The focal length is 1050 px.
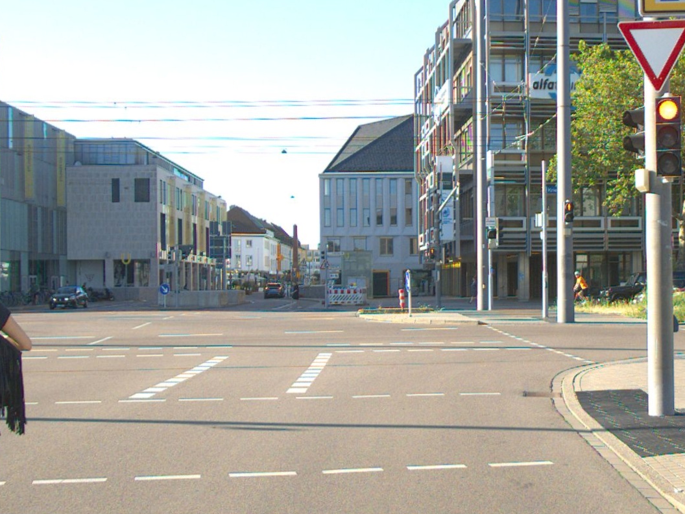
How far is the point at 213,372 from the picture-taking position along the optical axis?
16.4 meters

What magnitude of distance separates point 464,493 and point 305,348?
1410 cm

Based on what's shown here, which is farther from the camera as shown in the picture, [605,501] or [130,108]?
[130,108]

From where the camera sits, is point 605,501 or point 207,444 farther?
point 207,444

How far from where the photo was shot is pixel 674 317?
29.1 meters

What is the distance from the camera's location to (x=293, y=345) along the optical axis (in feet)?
73.2

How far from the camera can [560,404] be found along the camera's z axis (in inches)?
478

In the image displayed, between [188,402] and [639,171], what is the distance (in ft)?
176

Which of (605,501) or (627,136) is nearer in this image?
(605,501)

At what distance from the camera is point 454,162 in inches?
2630

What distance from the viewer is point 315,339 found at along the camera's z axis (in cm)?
2409

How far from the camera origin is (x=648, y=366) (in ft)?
54.5

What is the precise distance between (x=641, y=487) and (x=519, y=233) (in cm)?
5847

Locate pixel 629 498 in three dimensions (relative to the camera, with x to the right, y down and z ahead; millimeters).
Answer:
(1988, 1601, 7110)

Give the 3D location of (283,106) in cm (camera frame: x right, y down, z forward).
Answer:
(-191, -466, 3440)

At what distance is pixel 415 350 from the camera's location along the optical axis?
66.7 feet

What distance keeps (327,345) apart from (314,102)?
13847mm

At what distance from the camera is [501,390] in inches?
533

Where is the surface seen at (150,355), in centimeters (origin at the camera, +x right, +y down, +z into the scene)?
(-359, 177, 2009)

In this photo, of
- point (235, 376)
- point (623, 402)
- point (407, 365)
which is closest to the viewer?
point (623, 402)

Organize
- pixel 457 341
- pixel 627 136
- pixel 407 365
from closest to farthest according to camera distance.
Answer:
pixel 407 365 → pixel 457 341 → pixel 627 136

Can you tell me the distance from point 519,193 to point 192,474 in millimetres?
59942

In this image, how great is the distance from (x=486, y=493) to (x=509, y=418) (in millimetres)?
3892
